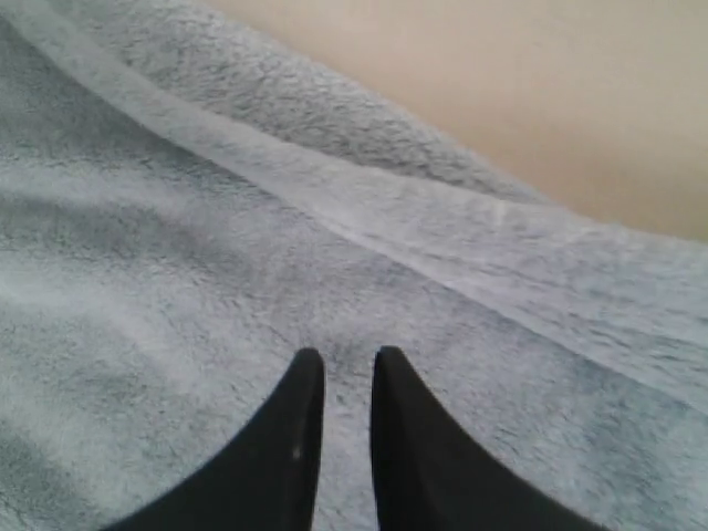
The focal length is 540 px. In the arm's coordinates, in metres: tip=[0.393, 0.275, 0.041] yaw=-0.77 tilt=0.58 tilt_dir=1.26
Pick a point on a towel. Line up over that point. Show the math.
Towel: at (219, 207)
Going straight down, the gripper lands at: (385, 372)
Gap right in the picture ≈ -0.059 m
Gap up in the picture ≈ 0.053 m
Picture right, in the arm's axes = (cos(yaw), sin(yaw)) = (cos(-0.77), sin(-0.77)) = (0.718, -0.696)
Picture up, in the arm's axes = (-sin(yaw), cos(yaw)) = (0.696, 0.718)
Move = gap right * picture right + gap up * picture up = -0.059 * (0.718, -0.696) + 0.053 * (0.696, 0.718) = (-0.005, 0.079) m
New position = tip + move = (0.393, 0.275) + (-0.005, 0.079) = (0.388, 0.354) m
Distance to move = sqrt((-0.005)^2 + 0.079^2) = 0.079 m
Already lined up (within 0.02 m)? 0.079 >= 0.02, so no
